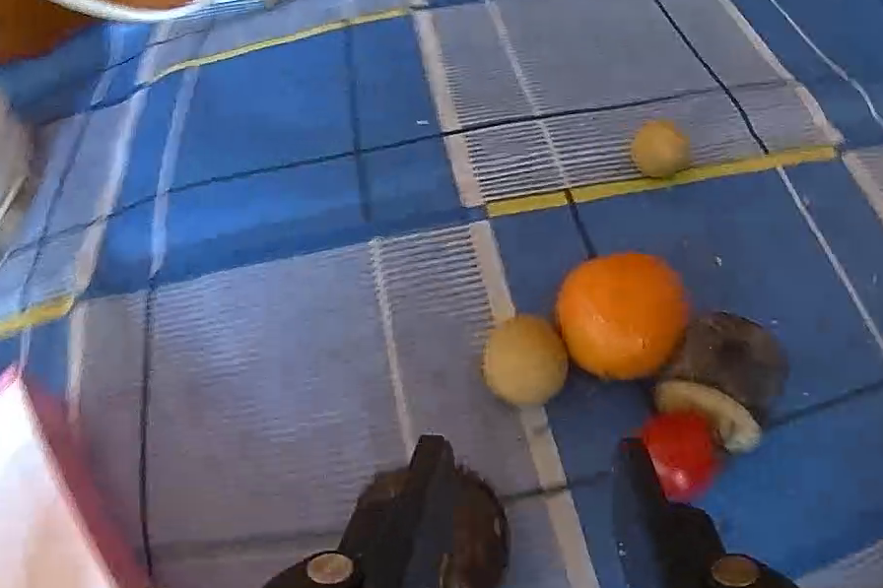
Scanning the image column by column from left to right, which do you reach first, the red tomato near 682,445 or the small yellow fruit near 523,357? the small yellow fruit
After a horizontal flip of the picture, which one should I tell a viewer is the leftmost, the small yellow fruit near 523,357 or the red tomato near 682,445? the red tomato
